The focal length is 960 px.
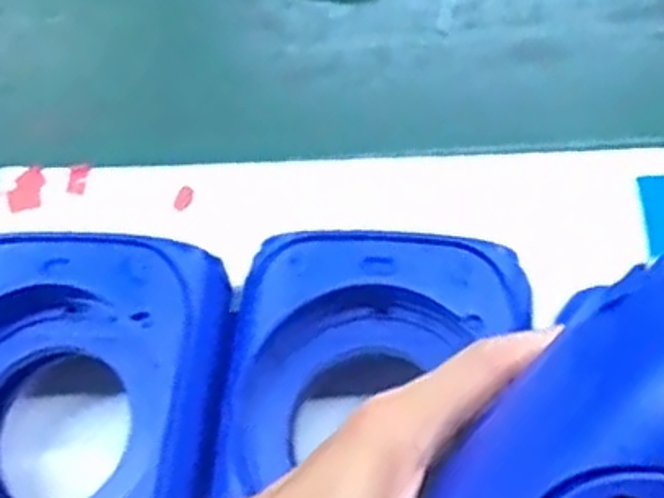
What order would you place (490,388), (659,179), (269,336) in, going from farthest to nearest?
(659,179) > (269,336) > (490,388)

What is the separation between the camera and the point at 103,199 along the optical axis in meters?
0.681

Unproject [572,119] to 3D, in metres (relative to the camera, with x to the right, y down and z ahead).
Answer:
(0.182, -0.098, 0.719)

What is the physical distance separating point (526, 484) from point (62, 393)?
0.436 metres

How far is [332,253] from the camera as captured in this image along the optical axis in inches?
21.60

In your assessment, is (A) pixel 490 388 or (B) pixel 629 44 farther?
(B) pixel 629 44

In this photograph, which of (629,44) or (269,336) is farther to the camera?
(629,44)

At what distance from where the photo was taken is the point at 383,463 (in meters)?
0.292

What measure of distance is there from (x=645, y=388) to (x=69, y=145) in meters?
0.568

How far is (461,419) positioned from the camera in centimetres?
29.9

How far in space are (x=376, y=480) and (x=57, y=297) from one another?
12.78 inches

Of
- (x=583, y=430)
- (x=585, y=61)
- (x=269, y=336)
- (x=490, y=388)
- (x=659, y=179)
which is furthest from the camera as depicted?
(x=585, y=61)

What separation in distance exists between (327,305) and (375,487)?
253mm

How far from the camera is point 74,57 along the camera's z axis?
0.760m

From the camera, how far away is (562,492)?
0.249m

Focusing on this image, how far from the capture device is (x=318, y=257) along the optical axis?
54.8 cm

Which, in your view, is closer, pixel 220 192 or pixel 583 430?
pixel 583 430

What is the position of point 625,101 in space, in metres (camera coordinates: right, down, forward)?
(0.223, -0.111, 0.715)

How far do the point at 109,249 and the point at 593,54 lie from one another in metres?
0.391

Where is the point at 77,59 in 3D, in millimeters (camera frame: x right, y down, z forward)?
(-202, -151, 759)

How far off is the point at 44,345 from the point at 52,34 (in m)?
0.316

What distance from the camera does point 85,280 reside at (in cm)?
55.7

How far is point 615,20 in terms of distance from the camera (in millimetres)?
721
